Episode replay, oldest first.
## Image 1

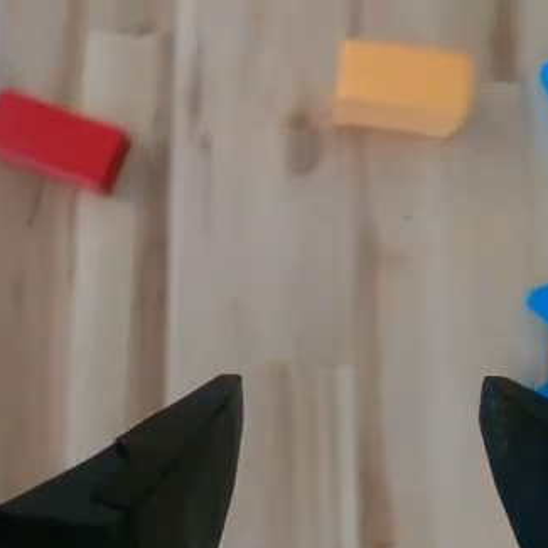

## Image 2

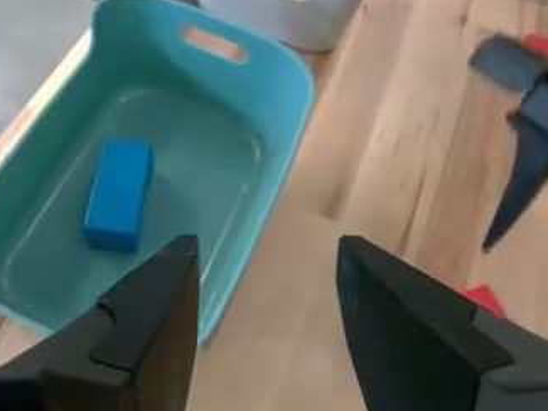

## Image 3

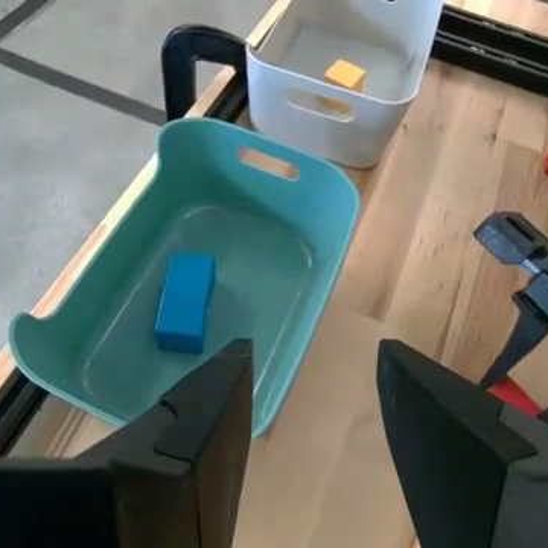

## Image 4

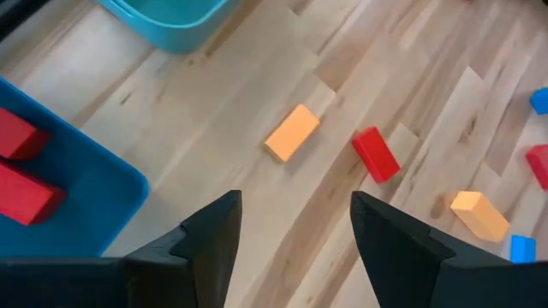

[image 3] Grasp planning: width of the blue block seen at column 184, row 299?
3.1 cm

